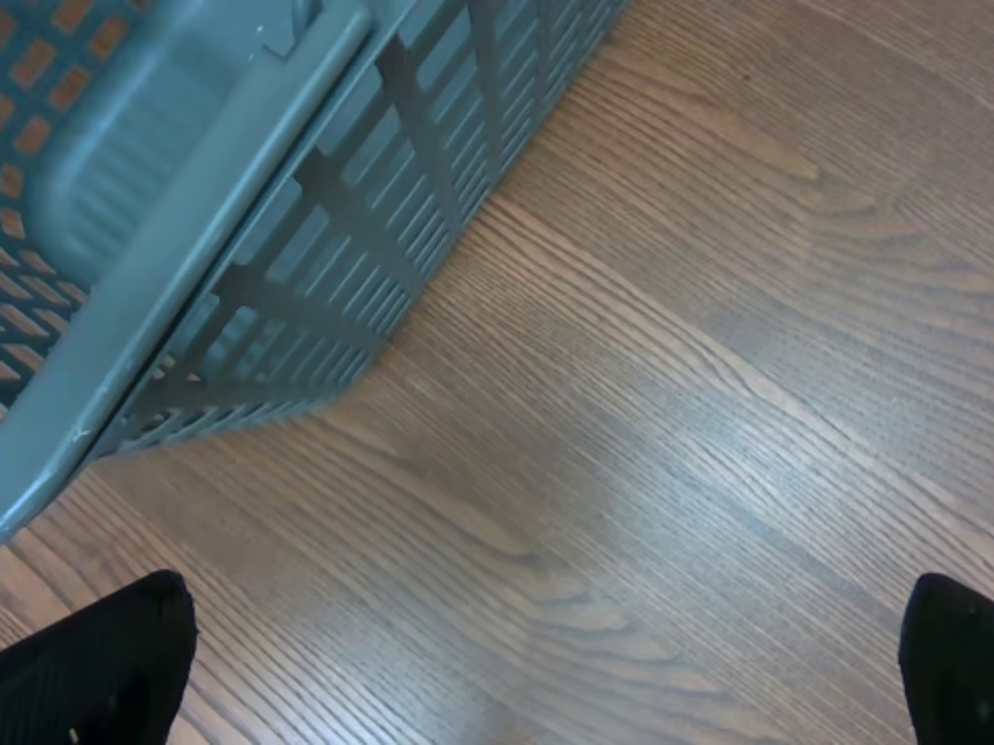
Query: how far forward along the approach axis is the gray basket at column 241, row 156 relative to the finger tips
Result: 2.9in
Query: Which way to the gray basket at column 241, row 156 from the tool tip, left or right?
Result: left
